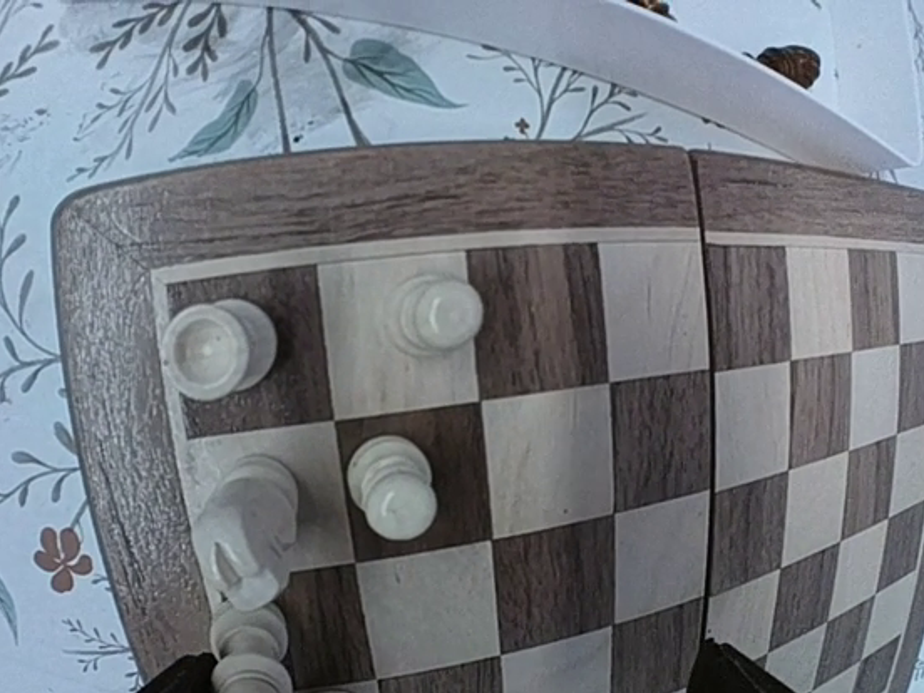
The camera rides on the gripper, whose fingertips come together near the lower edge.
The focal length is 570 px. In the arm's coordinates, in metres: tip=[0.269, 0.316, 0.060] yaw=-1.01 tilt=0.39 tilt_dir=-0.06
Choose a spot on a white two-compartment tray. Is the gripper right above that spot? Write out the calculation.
White two-compartment tray: pixel (877, 112)
Where the gripper would land: (425, 619)
Offset right in the image: about 0.162 m
Offset up in the image: about 0.140 m
Image right, in the arm's axes = (cos(yaw), sin(yaw)) = (cos(-1.01), sin(-1.01)) = (0.532, -0.847)
Image up, in the arm's axes = (-sin(yaw), cos(yaw)) = (0.847, 0.532)
Move = offset right * image right + offset up * image up = 0.162 * (0.532, -0.847) + 0.140 * (0.847, 0.532) = (0.205, -0.063) m
New position = tip + move = (0.269, 0.316) + (0.205, -0.063) = (0.474, 0.253) m
Length of the move = sqrt(0.205^2 + (-0.063)^2) = 0.214 m
Lined up (within 0.02 m)? 0.214 >= 0.02, so no
